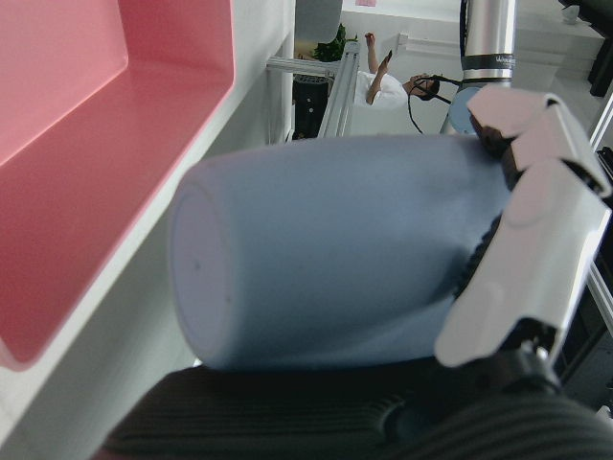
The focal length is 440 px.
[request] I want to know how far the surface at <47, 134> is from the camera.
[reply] Around 12.3 inches
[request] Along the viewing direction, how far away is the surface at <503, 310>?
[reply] Around 3.1 inches
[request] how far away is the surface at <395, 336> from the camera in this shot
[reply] Around 4.0 inches
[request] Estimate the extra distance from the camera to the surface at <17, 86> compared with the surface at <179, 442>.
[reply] Around 8.2 inches
